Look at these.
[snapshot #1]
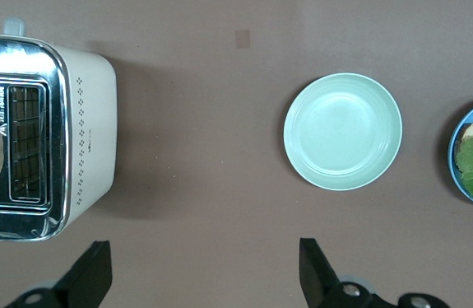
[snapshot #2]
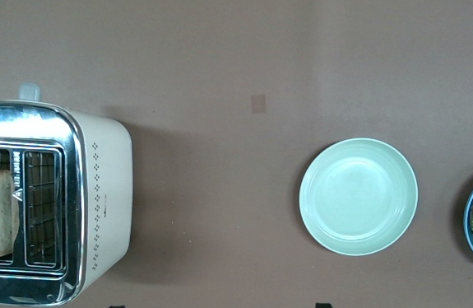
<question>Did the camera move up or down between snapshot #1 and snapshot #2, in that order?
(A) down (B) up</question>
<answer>(B) up</answer>
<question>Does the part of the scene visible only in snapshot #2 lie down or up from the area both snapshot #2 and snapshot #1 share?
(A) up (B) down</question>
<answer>(A) up</answer>
